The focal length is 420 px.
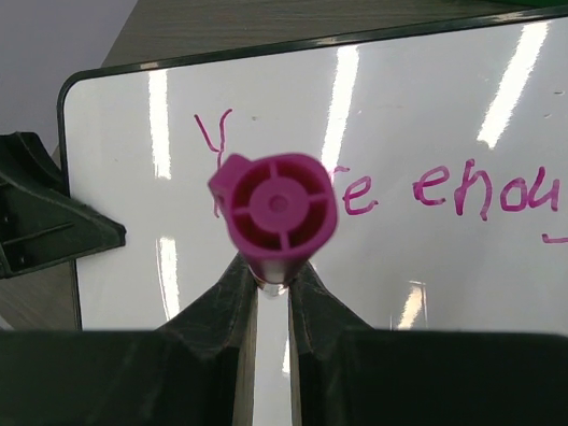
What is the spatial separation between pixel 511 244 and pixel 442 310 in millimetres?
46

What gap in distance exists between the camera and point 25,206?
28.2cm

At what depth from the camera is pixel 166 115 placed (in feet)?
0.866

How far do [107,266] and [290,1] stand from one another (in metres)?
0.389

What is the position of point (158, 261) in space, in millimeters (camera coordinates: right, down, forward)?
(-83, 32, 278)

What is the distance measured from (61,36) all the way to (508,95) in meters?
0.708

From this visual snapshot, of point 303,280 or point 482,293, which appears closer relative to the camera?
point 303,280

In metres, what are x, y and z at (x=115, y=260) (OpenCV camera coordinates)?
(-0.118, 0.033, 0.292)

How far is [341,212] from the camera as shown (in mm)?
228

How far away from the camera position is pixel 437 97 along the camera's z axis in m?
0.204

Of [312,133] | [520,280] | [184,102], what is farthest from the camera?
[184,102]

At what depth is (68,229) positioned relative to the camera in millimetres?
285

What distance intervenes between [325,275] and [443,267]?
0.062 meters

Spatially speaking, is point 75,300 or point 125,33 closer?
point 75,300

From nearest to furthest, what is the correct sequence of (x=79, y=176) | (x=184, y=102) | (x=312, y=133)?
(x=312, y=133) → (x=184, y=102) → (x=79, y=176)

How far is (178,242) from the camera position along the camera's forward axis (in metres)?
0.271

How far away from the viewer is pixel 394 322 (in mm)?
222

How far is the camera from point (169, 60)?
0.258 meters

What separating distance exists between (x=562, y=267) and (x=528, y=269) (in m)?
0.013

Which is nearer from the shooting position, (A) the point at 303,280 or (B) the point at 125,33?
(A) the point at 303,280

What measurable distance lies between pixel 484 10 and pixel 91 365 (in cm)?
44.1

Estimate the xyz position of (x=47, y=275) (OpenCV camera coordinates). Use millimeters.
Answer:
(-305, 81, 539)

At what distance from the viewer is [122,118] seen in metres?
0.277
